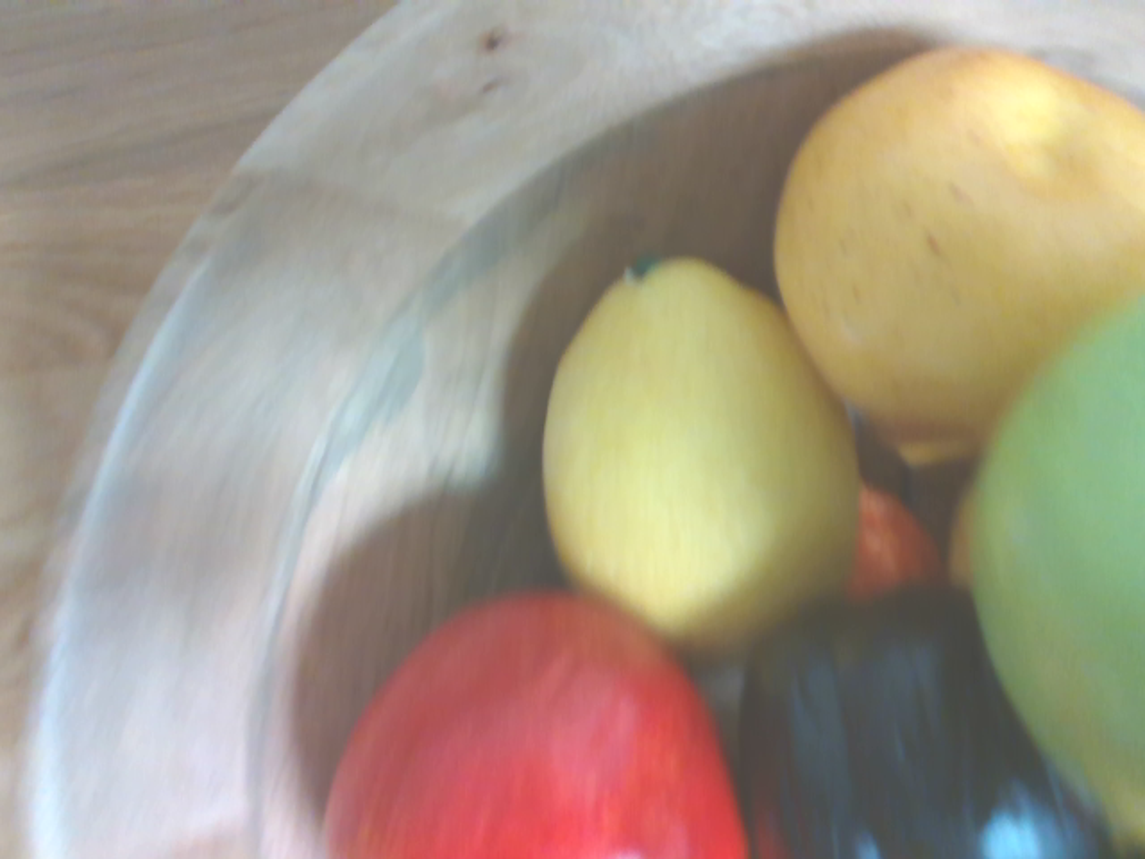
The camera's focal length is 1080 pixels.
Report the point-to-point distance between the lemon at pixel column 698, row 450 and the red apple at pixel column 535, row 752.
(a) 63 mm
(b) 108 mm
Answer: (a)
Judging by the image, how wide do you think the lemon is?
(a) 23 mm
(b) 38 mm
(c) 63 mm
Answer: (c)
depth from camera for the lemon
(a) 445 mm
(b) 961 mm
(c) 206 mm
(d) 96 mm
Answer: (c)
